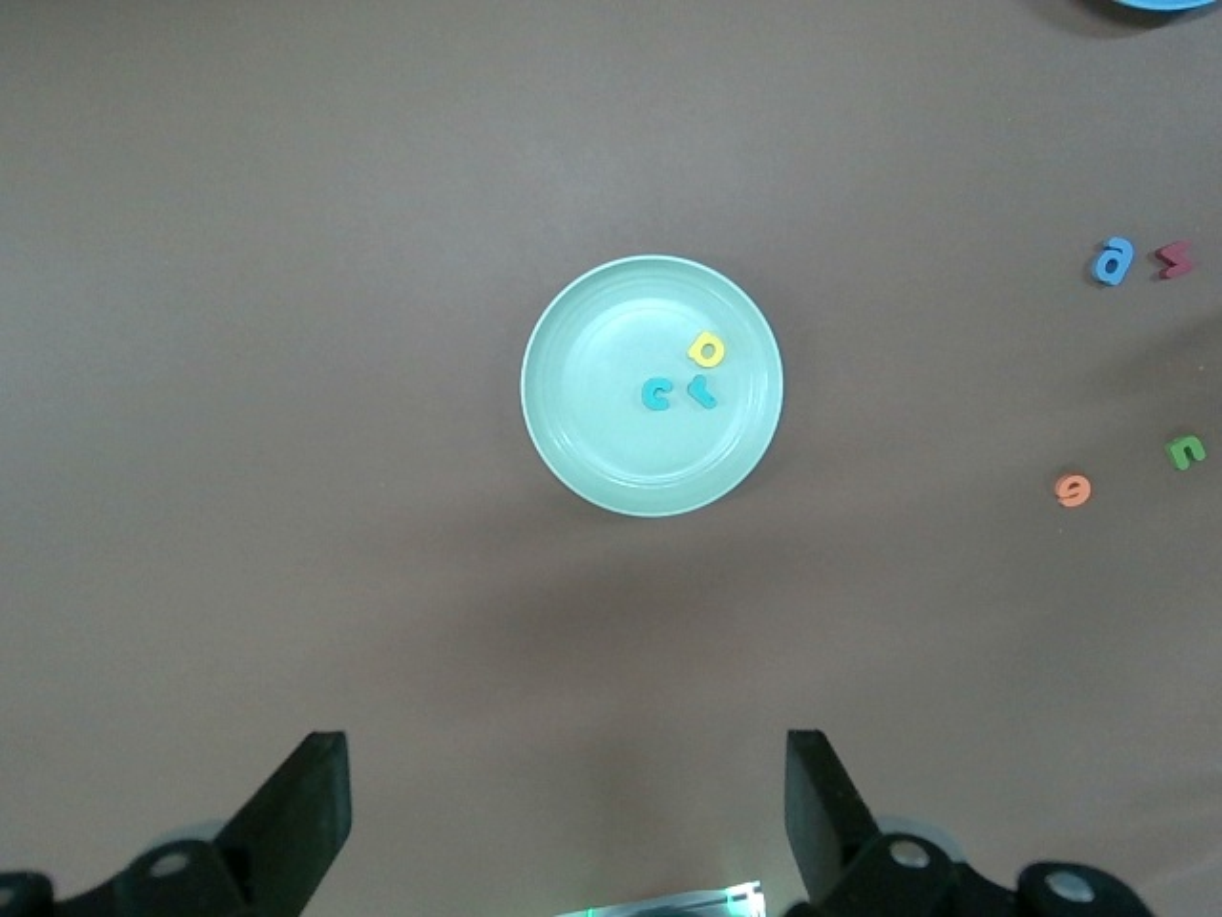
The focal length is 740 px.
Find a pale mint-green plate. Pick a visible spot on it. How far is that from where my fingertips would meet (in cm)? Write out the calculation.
Where the fingertips would meet: at (570, 746), depth ≈ 16.4 cm
Pale mint-green plate: at (642, 447), depth ≈ 58.5 cm
Forward = object depth − fingertip depth = 58.5 − 16.4 = 42.1 cm
Right of the fingertips ≈ 3.0 cm
Down from the fingertips ≈ -7.7 cm
Total distance = √(forward² + right² + down²) = √(42.1² + 3.0² + (-7.7)²) = 42.9 cm
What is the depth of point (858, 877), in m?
0.101
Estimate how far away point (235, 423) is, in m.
0.582
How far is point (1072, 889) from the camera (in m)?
0.094
